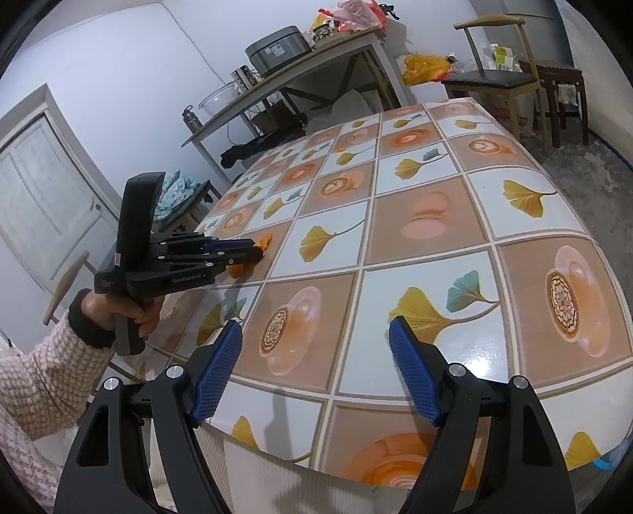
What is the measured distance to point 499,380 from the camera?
0.080 metres

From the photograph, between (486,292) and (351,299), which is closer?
(486,292)

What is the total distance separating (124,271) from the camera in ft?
0.547

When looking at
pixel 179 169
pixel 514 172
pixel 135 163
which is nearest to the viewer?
pixel 514 172

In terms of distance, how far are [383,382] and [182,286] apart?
0.171 metres

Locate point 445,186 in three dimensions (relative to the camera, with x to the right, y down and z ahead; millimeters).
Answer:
(123, -70, 196)

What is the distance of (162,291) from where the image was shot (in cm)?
17.8

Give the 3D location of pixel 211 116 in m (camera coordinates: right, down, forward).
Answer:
(-0.586, -0.833, 1.130)

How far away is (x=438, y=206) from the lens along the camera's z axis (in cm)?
18.5

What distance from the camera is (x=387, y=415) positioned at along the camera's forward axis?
0.332 ft

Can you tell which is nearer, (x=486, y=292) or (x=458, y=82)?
(x=486, y=292)

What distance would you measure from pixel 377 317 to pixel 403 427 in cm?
7.1

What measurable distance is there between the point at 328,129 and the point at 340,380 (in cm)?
60.0

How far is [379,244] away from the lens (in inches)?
7.55

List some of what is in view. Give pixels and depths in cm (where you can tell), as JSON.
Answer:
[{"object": "grey cooker", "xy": [277, 50]}, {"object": "wooden chair", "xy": [491, 79]}, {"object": "dark stool", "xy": [562, 75]}, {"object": "white door", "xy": [44, 190]}, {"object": "orange bag", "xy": [423, 67], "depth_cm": 125.3}, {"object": "peel", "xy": [264, 240]}]

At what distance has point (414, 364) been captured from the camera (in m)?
0.085

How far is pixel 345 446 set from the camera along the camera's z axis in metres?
0.099

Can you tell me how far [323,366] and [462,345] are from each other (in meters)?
0.083
